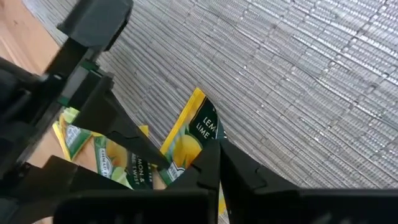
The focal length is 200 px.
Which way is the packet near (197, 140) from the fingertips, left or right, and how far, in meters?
Left: 0.014 meters.
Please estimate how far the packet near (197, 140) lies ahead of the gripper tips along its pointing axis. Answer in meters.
0.028 meters.
